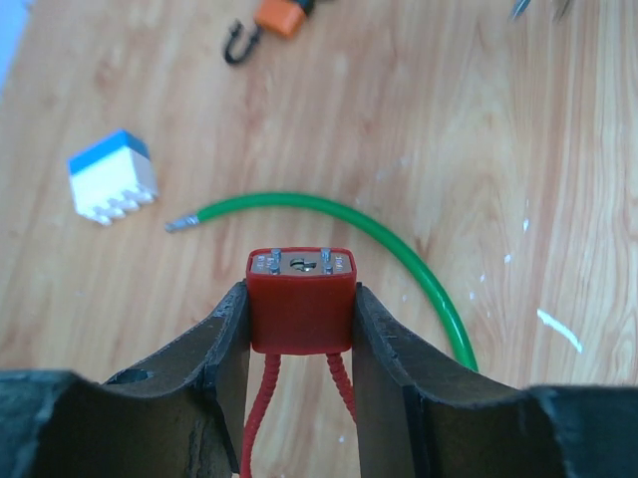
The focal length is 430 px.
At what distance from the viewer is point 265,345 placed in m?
0.135

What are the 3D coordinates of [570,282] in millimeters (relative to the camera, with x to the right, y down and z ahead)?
(163, 28, 281)

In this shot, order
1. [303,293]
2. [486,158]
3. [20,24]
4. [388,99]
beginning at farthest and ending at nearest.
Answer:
1. [20,24]
2. [388,99]
3. [486,158]
4. [303,293]

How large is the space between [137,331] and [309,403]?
0.535ft

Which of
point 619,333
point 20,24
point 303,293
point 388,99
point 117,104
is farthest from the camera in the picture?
point 20,24

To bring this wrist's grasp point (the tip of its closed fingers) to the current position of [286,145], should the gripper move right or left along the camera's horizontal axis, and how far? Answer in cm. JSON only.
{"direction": "left", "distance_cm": 2.3}

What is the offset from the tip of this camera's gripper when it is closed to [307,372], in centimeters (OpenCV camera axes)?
(-0.4, 7.9, 16.5)

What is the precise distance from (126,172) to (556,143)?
339mm

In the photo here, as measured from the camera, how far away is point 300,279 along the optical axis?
125 millimetres

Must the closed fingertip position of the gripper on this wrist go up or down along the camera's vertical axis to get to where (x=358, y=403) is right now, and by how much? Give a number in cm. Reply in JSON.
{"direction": "down", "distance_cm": 2.8}

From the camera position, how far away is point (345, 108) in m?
0.358

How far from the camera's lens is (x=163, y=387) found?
0.214ft

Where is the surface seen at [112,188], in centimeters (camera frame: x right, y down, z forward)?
(-17.9, -4.3, 36.7)

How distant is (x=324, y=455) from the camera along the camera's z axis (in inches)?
11.71

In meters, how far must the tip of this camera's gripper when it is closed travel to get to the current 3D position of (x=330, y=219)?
0.193

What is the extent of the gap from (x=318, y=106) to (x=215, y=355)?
312mm

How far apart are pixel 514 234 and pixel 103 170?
0.338 m

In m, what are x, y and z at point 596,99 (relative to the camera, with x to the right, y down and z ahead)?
(0.194, -0.098, 0.304)

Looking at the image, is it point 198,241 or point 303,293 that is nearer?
point 303,293

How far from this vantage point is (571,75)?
1.027ft

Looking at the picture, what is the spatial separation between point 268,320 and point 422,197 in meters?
0.220

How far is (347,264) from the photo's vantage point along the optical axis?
0.132 meters

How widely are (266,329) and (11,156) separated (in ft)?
1.549

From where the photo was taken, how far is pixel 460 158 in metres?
0.321

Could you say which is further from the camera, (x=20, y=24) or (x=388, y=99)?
(x=20, y=24)

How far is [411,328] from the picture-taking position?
30.2 centimetres

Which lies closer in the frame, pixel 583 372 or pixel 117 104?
pixel 583 372
